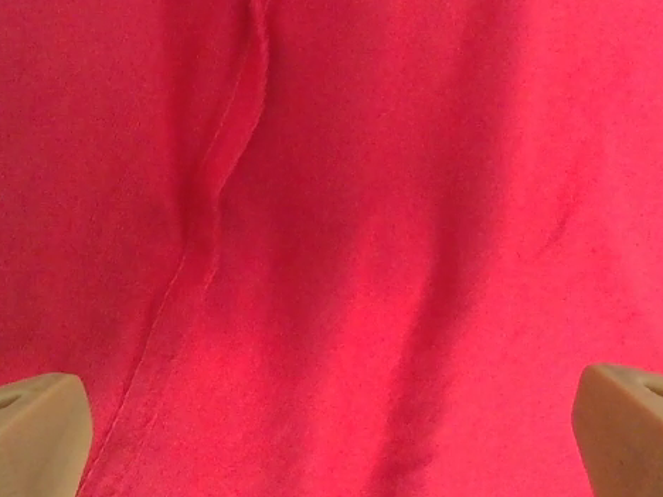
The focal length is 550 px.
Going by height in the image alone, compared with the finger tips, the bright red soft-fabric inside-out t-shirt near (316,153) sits higher.
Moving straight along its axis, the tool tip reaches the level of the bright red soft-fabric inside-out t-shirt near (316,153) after 5.0 cm.
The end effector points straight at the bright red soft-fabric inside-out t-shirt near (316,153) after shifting 0.2 cm left and 2.3 cm up.
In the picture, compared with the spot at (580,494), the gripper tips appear higher.
